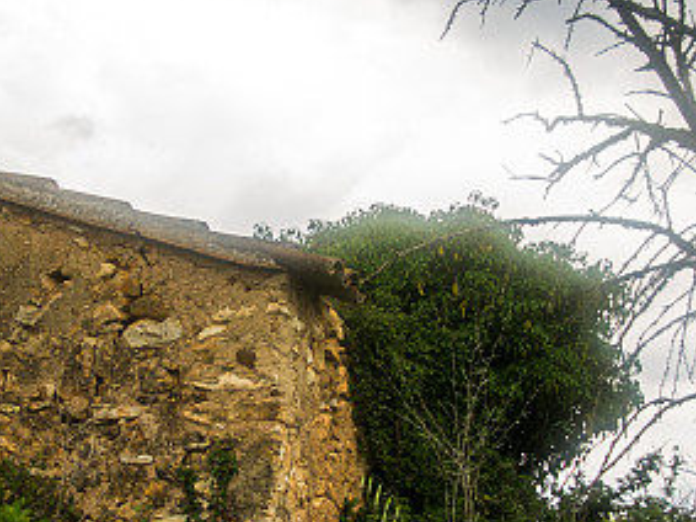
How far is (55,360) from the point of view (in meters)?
8.42

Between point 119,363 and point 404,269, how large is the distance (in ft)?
12.2

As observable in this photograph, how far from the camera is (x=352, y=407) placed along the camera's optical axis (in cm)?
998

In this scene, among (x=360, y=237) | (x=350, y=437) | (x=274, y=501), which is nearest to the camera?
(x=274, y=501)

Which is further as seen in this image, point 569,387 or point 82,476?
point 569,387

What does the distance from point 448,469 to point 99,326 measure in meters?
3.30

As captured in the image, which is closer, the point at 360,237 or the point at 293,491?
the point at 293,491

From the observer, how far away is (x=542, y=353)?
1116 centimetres

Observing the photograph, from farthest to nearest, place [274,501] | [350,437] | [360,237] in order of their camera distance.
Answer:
[360,237] → [350,437] → [274,501]

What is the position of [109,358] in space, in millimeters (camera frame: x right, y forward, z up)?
(-1929, 8343, -789)

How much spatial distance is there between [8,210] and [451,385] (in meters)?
4.60

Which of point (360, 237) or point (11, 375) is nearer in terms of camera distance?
point (11, 375)

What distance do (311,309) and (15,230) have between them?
103 inches

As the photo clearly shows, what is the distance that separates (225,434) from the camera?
7942mm

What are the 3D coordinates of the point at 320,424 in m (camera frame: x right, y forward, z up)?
(-0.25, 9.10, -1.43)

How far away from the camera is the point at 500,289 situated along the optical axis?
11.1 meters

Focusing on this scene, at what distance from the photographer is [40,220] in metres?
8.78

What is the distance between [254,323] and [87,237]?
5.48ft

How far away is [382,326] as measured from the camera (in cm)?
1010

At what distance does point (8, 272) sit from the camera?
28.5ft

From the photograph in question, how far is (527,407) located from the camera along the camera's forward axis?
11234 millimetres

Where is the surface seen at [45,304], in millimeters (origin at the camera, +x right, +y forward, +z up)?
(-2513, 8556, -364)

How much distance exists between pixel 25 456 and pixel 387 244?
194 inches
